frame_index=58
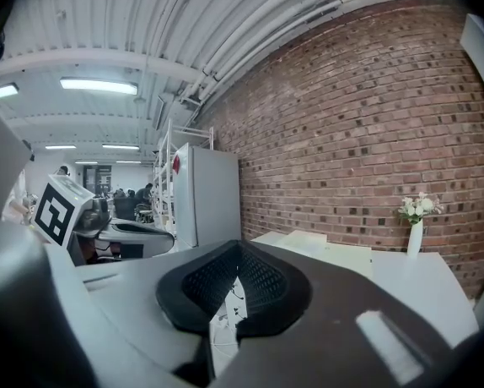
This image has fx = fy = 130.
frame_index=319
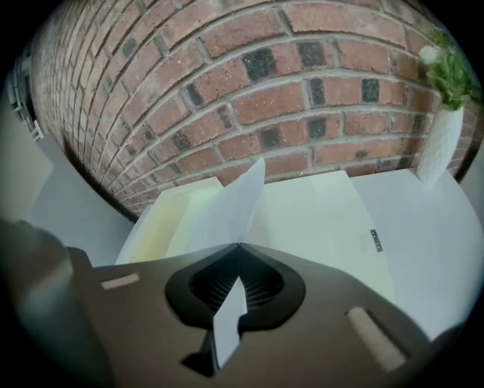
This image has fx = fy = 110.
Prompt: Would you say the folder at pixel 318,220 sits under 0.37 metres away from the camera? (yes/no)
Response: yes

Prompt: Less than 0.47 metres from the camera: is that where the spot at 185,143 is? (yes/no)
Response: yes

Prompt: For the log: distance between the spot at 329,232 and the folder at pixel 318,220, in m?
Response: about 0.03 metres

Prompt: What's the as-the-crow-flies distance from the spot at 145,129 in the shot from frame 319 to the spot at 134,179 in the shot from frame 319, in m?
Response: about 0.27 metres

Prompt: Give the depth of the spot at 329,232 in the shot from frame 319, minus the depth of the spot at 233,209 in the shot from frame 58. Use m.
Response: -1.14 metres

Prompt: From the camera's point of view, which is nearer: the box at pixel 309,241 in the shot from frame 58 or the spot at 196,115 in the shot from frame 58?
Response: the box at pixel 309,241 in the shot from frame 58

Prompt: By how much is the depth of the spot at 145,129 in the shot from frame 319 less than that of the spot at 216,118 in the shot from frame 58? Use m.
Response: 1.53 metres

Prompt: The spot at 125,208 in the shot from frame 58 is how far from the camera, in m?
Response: about 2.46 metres

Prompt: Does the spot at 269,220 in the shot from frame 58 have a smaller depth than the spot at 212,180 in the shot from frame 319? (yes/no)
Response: no

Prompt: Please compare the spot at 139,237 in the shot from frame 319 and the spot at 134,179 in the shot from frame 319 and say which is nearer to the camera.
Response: the spot at 139,237 in the shot from frame 319

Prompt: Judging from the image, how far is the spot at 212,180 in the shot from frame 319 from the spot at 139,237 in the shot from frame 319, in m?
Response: about 0.27 metres

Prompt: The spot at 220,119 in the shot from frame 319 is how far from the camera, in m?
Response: about 0.18 metres

